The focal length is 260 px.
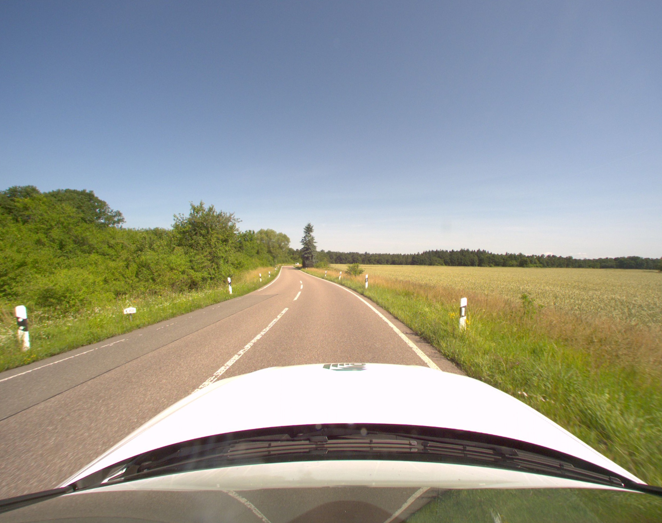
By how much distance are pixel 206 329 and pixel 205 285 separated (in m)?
11.3

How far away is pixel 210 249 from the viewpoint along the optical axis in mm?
18226

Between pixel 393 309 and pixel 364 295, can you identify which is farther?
pixel 364 295

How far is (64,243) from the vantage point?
23.3m

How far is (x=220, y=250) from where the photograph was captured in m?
19.8

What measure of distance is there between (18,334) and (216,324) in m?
3.72

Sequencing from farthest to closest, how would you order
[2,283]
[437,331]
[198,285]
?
1. [198,285]
2. [2,283]
3. [437,331]

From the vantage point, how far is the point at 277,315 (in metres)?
8.25

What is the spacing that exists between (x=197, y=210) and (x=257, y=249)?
54.7 meters

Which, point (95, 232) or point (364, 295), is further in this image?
point (95, 232)

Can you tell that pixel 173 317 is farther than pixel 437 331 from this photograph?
Yes

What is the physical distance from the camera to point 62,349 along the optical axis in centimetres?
551

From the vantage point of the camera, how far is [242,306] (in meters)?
10.7

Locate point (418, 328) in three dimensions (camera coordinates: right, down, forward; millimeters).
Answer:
(1955, 1467, 5754)

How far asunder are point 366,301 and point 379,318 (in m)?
3.60

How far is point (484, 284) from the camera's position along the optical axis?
75.9 ft

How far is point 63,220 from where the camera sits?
24.8 metres

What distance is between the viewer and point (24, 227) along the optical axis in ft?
73.2

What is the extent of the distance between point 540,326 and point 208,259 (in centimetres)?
1809

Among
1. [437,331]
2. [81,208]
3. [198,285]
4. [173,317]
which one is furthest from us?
[81,208]

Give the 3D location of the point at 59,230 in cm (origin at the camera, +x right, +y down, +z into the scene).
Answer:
(-2422, -274, 2445)

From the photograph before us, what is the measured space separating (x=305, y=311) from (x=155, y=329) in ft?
13.9

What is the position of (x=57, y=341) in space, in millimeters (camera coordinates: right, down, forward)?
(-6094, 1759, 6087)
